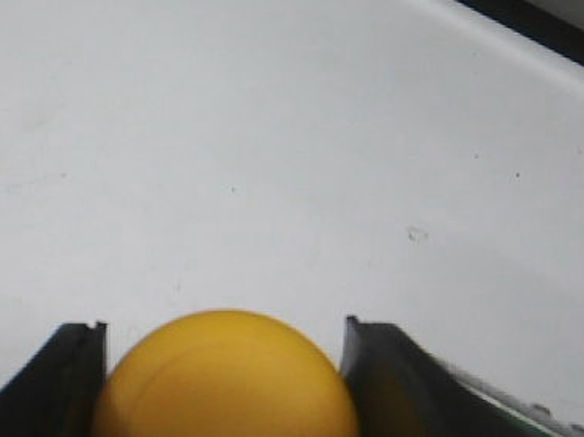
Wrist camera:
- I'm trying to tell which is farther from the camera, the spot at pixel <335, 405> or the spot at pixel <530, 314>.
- the spot at pixel <530, 314>
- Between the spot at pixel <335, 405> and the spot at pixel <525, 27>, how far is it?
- 30.7 cm
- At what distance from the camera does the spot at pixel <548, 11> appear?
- 36.7 cm
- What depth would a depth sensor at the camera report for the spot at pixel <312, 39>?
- 35.1 cm
